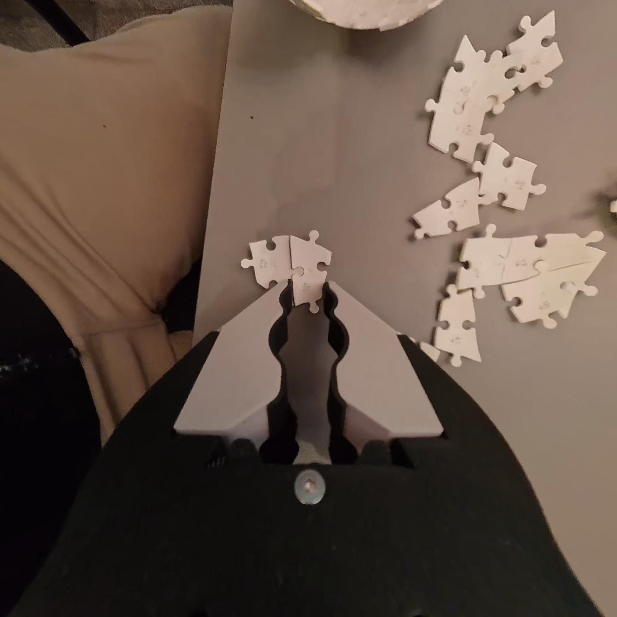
Query: The point at (59, 164) — depth (cm)? Digits only.
Result: 19.4
Query: How far off is the point at (408, 408) from whoever took this picture (cm)? Digits only.
Result: 6.9
Query: Which is farther away in this picture, the point at (219, 376) or the point at (586, 517)?
Result: point at (586, 517)
